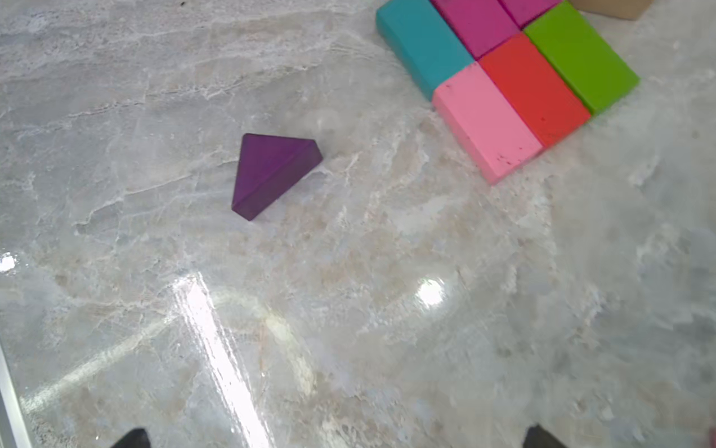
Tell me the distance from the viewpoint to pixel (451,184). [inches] ~8.8 in
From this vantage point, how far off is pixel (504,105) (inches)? ~8.4 in
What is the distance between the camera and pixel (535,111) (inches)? ~8.3 in
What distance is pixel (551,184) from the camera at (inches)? ~8.6 in
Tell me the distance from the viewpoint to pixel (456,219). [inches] ~8.6 in
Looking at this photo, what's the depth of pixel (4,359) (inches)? ~8.9 in
